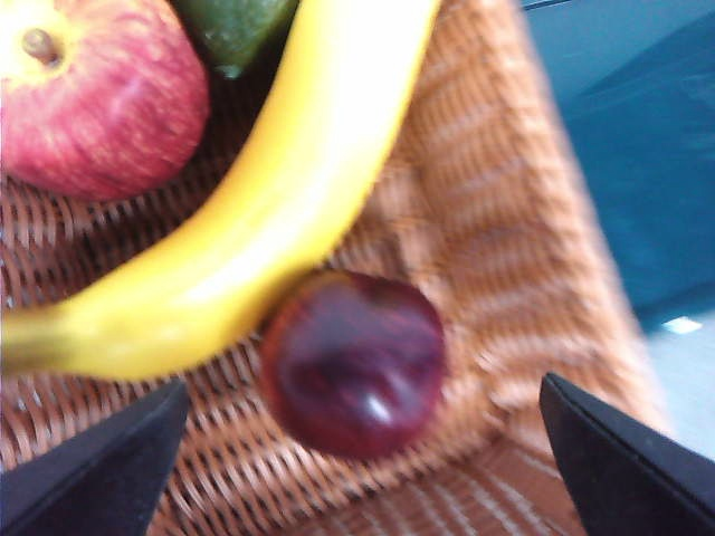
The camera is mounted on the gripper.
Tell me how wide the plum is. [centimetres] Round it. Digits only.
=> 6
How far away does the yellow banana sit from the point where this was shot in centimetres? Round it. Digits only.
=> 16
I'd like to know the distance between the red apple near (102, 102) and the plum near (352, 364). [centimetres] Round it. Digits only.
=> 9
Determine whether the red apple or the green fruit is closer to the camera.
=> red apple
